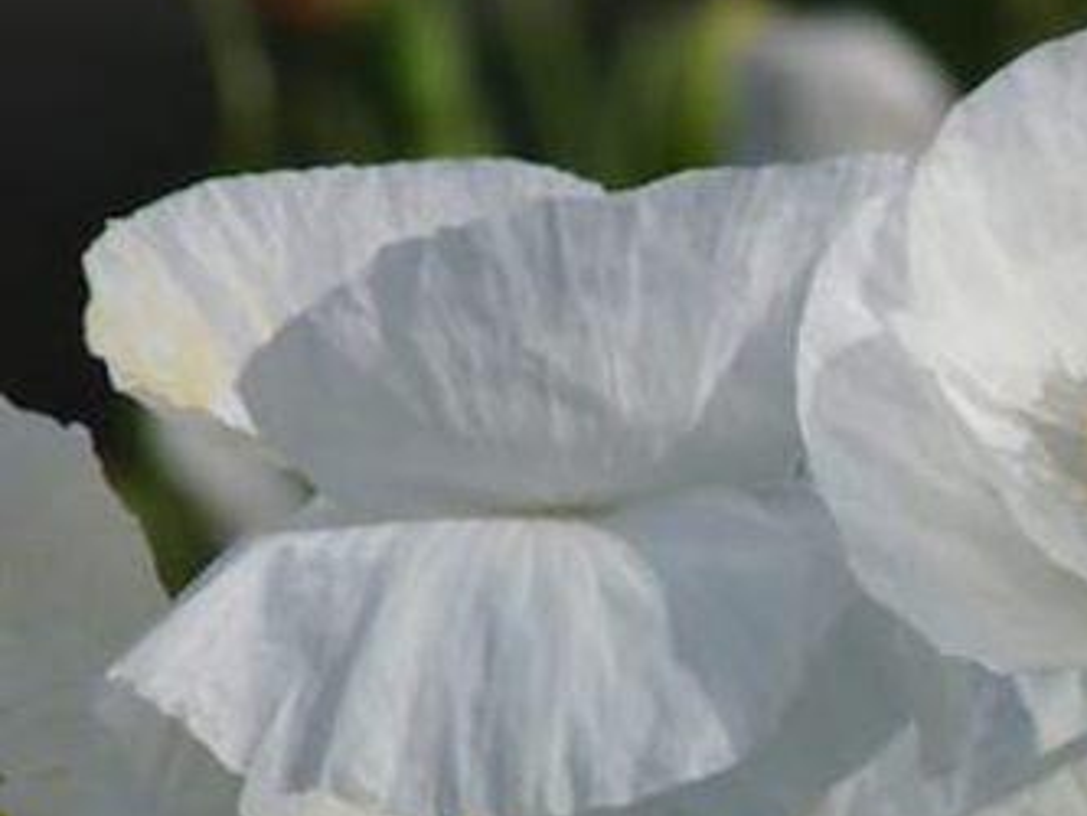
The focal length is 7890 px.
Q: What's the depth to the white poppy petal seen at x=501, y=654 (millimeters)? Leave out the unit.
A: 647
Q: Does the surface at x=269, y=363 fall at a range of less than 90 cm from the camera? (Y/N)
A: Y.
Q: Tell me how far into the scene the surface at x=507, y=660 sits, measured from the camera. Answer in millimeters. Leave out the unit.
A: 646
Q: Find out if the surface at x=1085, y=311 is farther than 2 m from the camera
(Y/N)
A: N.
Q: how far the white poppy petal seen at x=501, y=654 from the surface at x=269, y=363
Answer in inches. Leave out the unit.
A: 1.5
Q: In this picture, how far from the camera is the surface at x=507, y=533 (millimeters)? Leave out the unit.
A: 663
